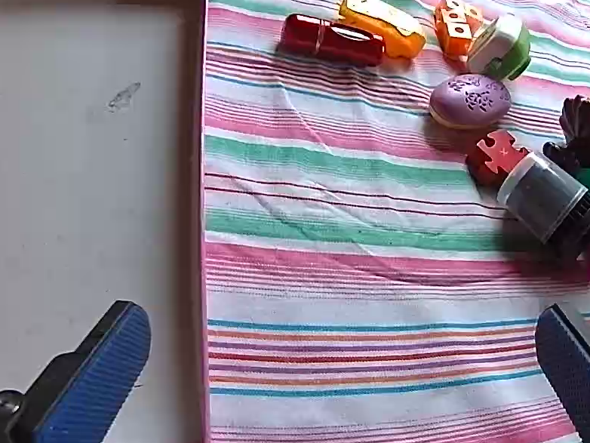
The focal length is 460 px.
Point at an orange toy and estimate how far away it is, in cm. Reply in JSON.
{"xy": [384, 23], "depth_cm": 32.8}
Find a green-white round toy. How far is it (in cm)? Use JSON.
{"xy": [505, 49], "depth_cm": 32.8}
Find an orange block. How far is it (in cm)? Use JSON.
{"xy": [456, 26], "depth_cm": 36.5}
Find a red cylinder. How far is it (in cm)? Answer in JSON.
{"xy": [335, 41], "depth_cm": 30.6}
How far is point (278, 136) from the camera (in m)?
0.265
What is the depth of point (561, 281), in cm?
26.7
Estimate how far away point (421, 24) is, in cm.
37.6
